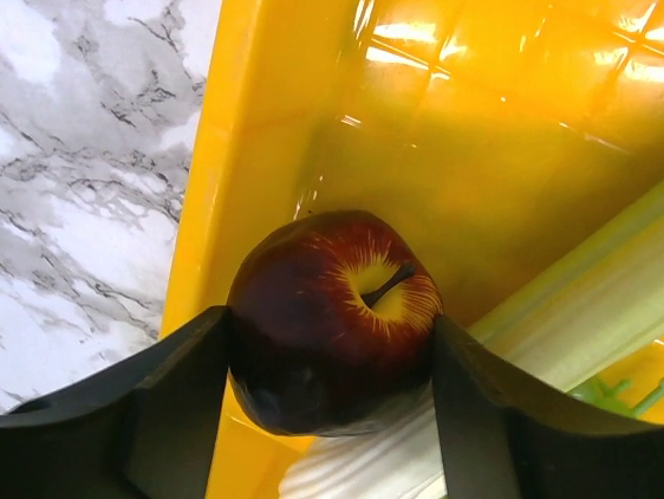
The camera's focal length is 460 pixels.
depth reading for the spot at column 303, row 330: 11 cm
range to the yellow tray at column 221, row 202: 13 cm
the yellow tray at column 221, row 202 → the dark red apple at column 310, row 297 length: 4 cm
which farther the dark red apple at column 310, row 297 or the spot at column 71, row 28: The spot at column 71, row 28
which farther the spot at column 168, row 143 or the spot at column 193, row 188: The spot at column 168, row 143
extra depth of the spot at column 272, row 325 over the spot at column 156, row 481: 7 cm
